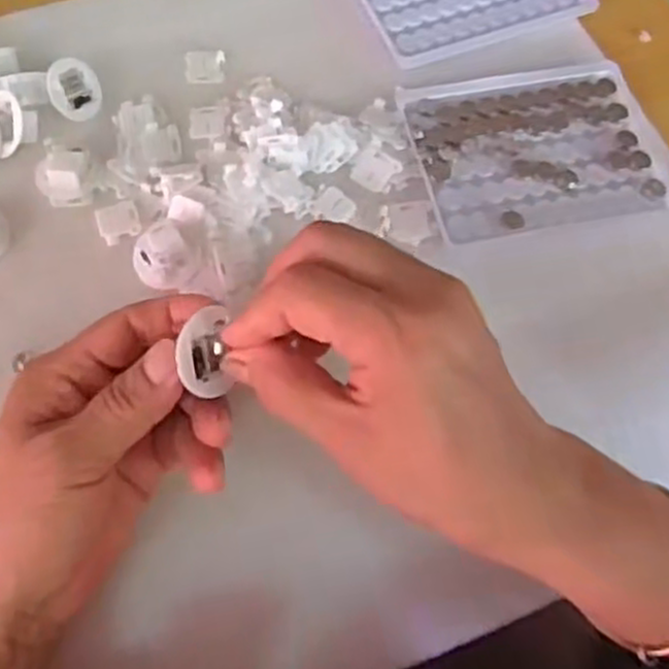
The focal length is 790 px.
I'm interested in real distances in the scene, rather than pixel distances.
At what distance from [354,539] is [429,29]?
0.271m

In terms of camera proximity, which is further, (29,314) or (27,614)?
(29,314)

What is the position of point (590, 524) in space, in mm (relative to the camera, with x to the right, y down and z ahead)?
(79, 57, 281)

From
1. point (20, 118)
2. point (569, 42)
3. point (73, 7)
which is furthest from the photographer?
point (569, 42)

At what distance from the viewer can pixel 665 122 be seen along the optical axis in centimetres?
47.9

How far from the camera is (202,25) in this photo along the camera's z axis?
41.4cm

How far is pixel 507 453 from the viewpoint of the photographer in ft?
0.866

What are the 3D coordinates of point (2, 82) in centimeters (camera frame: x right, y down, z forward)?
(-16.5, -12.4, 36.0)

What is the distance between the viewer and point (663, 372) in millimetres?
410

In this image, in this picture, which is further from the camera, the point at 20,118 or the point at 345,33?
the point at 345,33

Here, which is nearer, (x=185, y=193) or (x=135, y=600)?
(x=135, y=600)

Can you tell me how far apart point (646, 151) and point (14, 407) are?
34.0 cm

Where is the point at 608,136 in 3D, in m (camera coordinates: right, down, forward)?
(0.144, -0.108, 0.431)

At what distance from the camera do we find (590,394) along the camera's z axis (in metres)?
0.399

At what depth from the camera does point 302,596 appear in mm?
361

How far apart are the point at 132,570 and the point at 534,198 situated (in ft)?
0.852

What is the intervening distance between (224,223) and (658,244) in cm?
21.4

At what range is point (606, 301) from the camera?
40.1 cm

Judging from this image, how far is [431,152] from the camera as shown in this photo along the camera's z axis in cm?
40.7

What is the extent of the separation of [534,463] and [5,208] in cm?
25.9

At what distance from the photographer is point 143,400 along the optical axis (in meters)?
0.287

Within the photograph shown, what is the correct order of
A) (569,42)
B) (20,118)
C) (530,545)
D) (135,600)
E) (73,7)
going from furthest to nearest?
(569,42) → (73,7) → (20,118) → (135,600) → (530,545)

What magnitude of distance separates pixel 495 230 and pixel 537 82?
3.79 inches
